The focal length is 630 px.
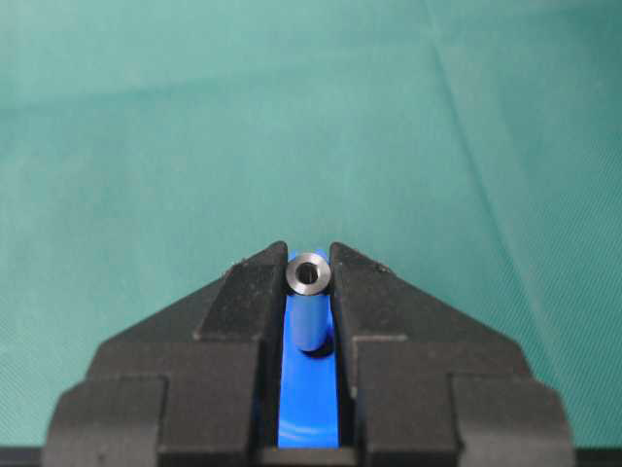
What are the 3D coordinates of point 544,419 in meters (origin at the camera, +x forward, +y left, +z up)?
(0.079, -0.030, -0.022)

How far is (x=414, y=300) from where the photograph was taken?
113 mm

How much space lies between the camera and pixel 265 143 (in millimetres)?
297

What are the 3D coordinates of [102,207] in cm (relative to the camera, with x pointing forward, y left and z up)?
(28.5, 9.2, 1.6)

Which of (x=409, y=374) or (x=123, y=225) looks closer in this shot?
(x=409, y=374)

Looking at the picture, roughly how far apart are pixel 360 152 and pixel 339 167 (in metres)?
0.013

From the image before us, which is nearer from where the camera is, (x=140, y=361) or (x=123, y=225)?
(x=140, y=361)

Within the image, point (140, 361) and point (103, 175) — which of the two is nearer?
point (140, 361)

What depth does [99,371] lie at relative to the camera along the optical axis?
8.3cm

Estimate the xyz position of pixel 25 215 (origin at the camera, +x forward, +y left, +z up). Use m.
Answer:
(0.285, 0.127, 0.012)

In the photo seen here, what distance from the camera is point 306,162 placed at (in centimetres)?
29.1

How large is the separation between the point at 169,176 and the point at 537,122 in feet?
0.567

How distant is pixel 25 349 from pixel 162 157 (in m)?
0.104

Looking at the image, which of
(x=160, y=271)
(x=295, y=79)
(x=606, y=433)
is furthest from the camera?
(x=295, y=79)

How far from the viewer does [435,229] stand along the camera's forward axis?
0.271 metres

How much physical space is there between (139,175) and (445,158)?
14.1 cm

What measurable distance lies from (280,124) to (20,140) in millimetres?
126

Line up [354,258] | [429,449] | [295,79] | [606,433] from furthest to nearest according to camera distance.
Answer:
[295,79]
[606,433]
[354,258]
[429,449]

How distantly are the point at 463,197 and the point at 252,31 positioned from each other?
5.64 inches

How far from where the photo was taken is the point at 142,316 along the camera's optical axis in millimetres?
260

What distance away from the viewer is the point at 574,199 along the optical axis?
27.4 centimetres

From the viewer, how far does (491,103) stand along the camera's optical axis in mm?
301

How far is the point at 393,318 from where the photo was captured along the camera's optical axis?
4.08 inches
